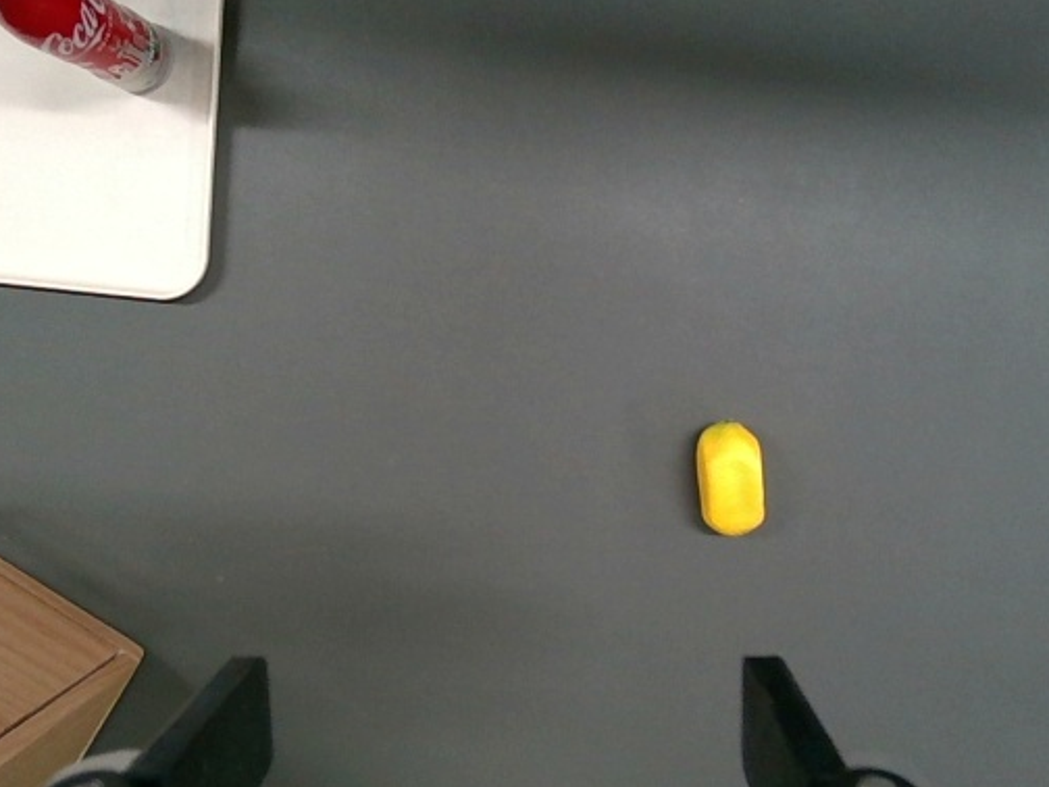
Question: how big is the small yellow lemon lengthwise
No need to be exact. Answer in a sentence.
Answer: It's 82 mm long.

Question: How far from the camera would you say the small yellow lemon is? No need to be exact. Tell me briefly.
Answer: Roughly 564 mm from the viewpoint.

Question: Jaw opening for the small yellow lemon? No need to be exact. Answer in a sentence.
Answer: My estimate is 48 mm.

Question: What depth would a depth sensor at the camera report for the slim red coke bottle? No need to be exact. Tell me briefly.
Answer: Looks like 448 mm.

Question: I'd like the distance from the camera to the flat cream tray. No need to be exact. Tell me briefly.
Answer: Roughly 595 mm.

